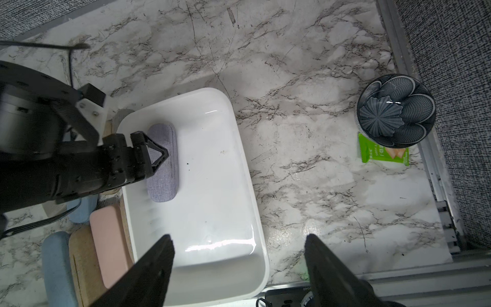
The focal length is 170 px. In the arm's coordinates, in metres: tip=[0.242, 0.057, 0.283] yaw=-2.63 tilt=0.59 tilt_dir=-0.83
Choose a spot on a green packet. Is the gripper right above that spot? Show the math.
Green packet: pixel (382, 154)
Where the gripper would land: (260, 190)
Error right in the image ≈ 0.229 m
Error up in the image ≈ 0.069 m
Image right, in the arm's axes = (cos(yaw), sin(yaw)) = (cos(-2.63), sin(-2.63)) = (-0.872, -0.490)
Image up, in the arm's axes = (-sin(yaw), cos(yaw)) = (0.490, -0.872)
Move = error right × image right + error up × image up = 0.229 × (-0.872, -0.490) + 0.069 × (0.490, -0.872) = (-0.166, -0.172) m
Target = tip + move = (0.242, 0.057) + (-0.166, -0.172) = (0.076, -0.115) m
Length of the move = √((-0.166)² + (-0.172)²) = 0.239 m
Lined up (within 0.02 m)? 0.239 ≥ 0.02, so no
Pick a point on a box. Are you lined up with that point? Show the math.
Box: pixel (207, 198)
Where the gripper would land: (260, 190)
Error right in the image ≈ -0.115 m
Error up in the image ≈ -0.019 m
Image right, in the arm's axes = (cos(yaw), sin(yaw)) = (cos(-2.63), sin(-2.63)) = (-0.872, -0.490)
Image up, in the arm's axes = (-sin(yaw), cos(yaw)) = (0.490, -0.872)
Move = error right × image right + error up × image up = -0.115 × (-0.872, -0.490) + (-0.019) × (0.490, -0.872) = (0.091, 0.073) m
Target = tip + move = (0.242, 0.057) + (0.091, 0.073) = (0.333, 0.130) m
Length of the move = √(0.091² + 0.073²) = 0.117 m
Lined up (within 0.02 m)? 0.117 ≥ 0.02, so no
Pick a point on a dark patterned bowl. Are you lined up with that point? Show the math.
Dark patterned bowl: pixel (395, 110)
Where the gripper would land: (260, 190)
Error right in the image ≈ 0.252 m
Error up in the image ≈ 0.144 m
Image right, in the arm's axes = (cos(yaw), sin(yaw)) = (cos(-2.63), sin(-2.63)) = (-0.872, -0.490)
Image up, in the arm's axes = (-sin(yaw), cos(yaw)) = (0.490, -0.872)
Move = error right × image right + error up × image up = 0.252 × (-0.872, -0.490) + 0.144 × (0.490, -0.872) = (-0.149, -0.249) m
Target = tip + move = (0.242, 0.057) + (-0.149, -0.249) = (0.093, -0.192) m
Length of the move = √((-0.149)² + (-0.249)²) = 0.290 m
Lined up (within 0.02 m)? 0.290 ≥ 0.02, so no
